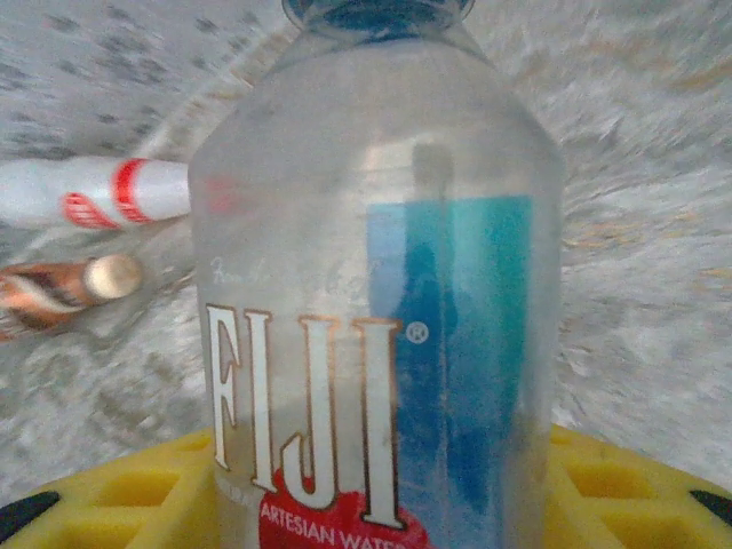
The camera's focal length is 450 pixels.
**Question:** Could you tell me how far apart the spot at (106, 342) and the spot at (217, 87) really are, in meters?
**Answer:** Approximately 0.219 m.

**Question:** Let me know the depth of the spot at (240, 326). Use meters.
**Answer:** Approximately 0.066 m.

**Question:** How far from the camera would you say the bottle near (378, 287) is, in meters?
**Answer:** Approximately 0.058 m.

